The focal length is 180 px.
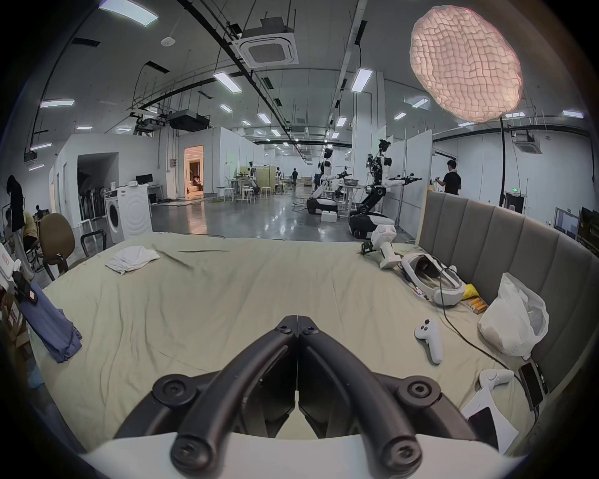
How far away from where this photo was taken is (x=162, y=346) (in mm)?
271

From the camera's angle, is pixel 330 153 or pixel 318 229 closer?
pixel 318 229

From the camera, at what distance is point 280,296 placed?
509 mm

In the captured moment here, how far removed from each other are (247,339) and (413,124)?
829.7 cm

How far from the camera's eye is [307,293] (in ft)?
1.732

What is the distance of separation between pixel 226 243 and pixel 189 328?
596 millimetres

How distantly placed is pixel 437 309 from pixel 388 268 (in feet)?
0.963

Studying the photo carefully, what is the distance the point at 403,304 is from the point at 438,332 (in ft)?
0.548

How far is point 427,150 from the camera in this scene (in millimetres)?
1922

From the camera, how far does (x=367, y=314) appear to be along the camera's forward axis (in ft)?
1.444

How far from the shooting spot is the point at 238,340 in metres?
0.341

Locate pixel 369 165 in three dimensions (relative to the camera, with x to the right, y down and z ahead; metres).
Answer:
(1.067, -1.131, 2.422)

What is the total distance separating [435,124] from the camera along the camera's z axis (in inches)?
191.57

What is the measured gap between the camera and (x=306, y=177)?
6.538 metres

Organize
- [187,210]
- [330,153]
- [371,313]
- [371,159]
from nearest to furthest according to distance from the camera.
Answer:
[371,313]
[371,159]
[330,153]
[187,210]

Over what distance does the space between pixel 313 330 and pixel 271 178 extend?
6864mm

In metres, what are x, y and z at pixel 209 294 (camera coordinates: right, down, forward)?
(-0.275, 0.166, 0.481)

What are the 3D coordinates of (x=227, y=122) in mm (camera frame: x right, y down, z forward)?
(-3044, -4961, 5998)

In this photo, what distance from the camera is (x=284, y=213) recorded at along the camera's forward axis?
3.997 meters

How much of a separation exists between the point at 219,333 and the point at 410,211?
319.2 centimetres

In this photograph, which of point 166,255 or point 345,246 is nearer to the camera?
point 166,255

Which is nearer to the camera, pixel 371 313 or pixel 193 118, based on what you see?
pixel 371 313

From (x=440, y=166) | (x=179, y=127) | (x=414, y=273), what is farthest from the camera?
(x=440, y=166)
